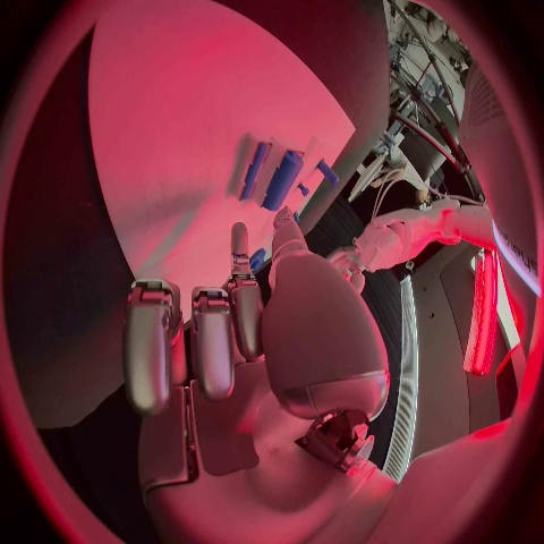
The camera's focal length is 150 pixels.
Question: how far apart the surface at (x=253, y=194) and the surface at (x=406, y=286)
A. 63 in
B. 229 in
C. 120 in
D. 33 in
Answer: C

Question: Check whether the distance from the camera to the surface at (x=308, y=200) exceeds 8 in.
A. Yes
B. No
Answer: A

Question: What's the distance to the surface at (x=262, y=128) from the camera position?
A. 2 in
B. 4 in
C. 1 in
D. 10 in
Answer: B

Question: From this vantage point, how far off is the surface at (x=253, y=194)?
A. 3 in
B. 30 in
C. 6 in
D. 14 in
Answer: C

